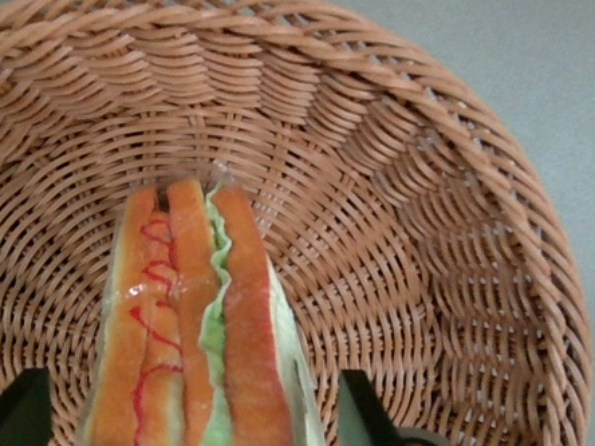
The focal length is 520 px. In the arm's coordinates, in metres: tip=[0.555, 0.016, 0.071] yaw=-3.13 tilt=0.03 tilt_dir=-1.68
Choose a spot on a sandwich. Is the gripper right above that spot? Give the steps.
Sandwich: at (193, 343)
Going straight down, the gripper lands at: (198, 382)
Gap right in the picture ≈ 0.001 m
Gap up in the picture ≈ 0.024 m
Picture right, in the arm's axes = (cos(yaw), sin(yaw)) = (cos(-3.13), sin(-3.13)) = (-1.000, -0.012)
Picture up, in the arm's axes = (-sin(yaw), cos(yaw)) = (0.012, -1.000)
Move = gap right × picture right + gap up × picture up = 0.001 × (-1.000, -0.012) + 0.024 × (0.012, -1.000) = (-0.001, -0.024) m
New position = tip + move = (0.555, 0.016) + (-0.001, -0.024) = (0.554, -0.008) m
Length of the move = √((-0.001)² + (-0.024)²) = 0.024 m
Lined up (within 0.02 m)? 0.024 ≥ 0.02, so no
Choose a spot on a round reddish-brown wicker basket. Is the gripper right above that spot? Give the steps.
Round reddish-brown wicker basket: at (408, 223)
Going straight down, the gripper lands at: (198, 382)
Gap right in the picture ≈ 0.081 m
Gap up in the picture ≈ 0.041 m
Picture right, in the arm's axes = (cos(yaw), sin(yaw)) = (cos(-3.13), sin(-3.13)) = (-1.000, -0.012)
Picture up, in the arm's axes = (-sin(yaw), cos(yaw)) = (0.012, -1.000)
Move = gap right × picture right + gap up × picture up = 0.081 × (-1.000, -0.012) + 0.041 × (0.012, -1.000) = (-0.081, -0.042) m
New position = tip + move = (0.555, 0.016) + (-0.081, -0.042) = (0.474, -0.026) m
Length of the move = √((-0.081)² + (-0.042)²) = 0.091 m
Lined up (within 0.02 m)? 0.091 ≥ 0.02, so no
